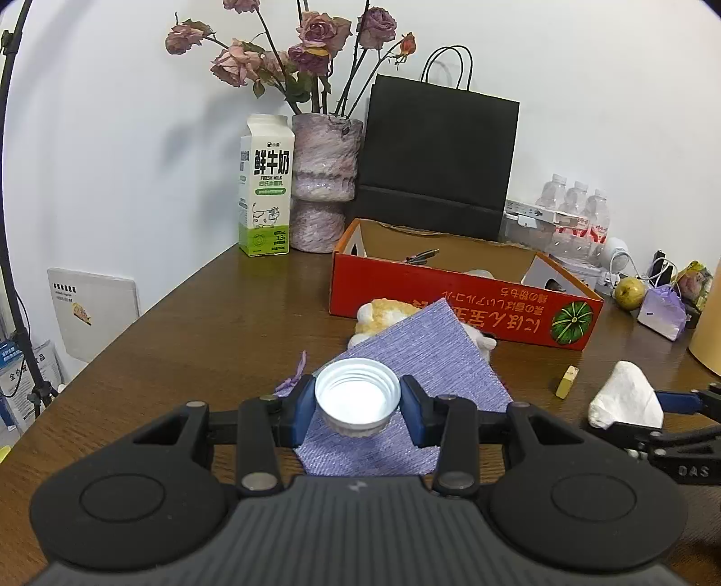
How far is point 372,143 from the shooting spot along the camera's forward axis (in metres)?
0.51

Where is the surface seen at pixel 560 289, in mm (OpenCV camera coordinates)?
(295, -17, 428)

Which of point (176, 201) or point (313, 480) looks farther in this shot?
point (176, 201)

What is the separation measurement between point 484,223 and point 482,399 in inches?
16.06

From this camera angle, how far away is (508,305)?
1.114 ft

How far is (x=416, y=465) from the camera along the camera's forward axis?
7.18 inches

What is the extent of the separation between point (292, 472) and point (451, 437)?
0.13m

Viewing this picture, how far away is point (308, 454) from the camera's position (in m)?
0.18

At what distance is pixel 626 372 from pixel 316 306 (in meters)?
0.34

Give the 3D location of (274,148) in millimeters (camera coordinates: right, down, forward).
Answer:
(-130, -235, 469)

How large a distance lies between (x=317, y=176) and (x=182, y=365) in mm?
373

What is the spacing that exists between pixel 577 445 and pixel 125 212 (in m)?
0.91

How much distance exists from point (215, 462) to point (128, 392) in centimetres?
10.2

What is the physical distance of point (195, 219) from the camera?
676mm

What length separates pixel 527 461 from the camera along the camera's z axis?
2.43 inches

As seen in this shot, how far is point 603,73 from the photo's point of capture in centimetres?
48.2

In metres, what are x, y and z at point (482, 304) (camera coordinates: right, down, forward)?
(0.132, 0.004, 0.342)

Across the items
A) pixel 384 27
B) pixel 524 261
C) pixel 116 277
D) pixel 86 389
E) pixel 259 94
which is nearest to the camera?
pixel 86 389

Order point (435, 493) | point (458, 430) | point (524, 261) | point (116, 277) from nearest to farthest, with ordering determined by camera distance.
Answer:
point (435, 493)
point (458, 430)
point (524, 261)
point (116, 277)

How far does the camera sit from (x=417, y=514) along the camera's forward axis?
0.164 ft

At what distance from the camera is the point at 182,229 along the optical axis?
26.98 inches

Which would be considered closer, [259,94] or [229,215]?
[259,94]
